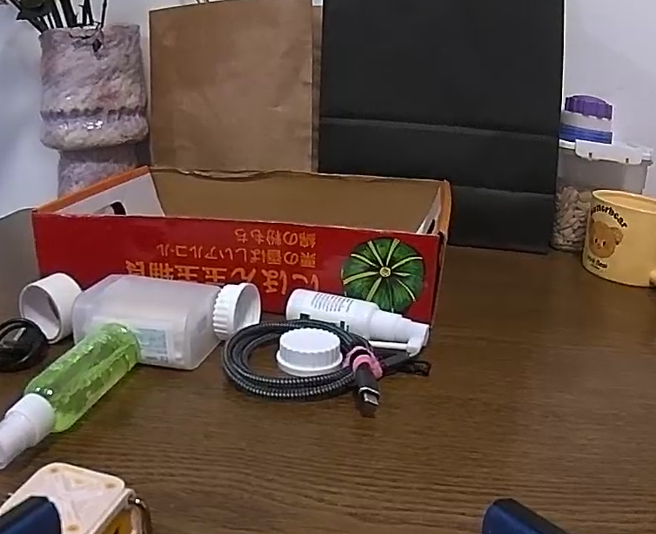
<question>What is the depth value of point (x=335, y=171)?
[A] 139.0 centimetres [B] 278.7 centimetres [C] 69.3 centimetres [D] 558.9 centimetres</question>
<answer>C</answer>
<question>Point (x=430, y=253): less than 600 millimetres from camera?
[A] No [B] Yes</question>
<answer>B</answer>
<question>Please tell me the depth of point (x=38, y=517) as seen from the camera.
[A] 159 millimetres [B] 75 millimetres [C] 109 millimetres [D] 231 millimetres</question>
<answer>C</answer>
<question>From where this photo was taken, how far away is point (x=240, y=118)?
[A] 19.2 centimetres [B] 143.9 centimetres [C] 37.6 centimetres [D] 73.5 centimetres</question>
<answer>D</answer>
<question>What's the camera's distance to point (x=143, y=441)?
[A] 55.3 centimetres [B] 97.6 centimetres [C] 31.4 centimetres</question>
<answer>C</answer>
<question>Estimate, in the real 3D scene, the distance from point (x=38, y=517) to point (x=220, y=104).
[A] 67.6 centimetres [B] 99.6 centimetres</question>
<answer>A</answer>
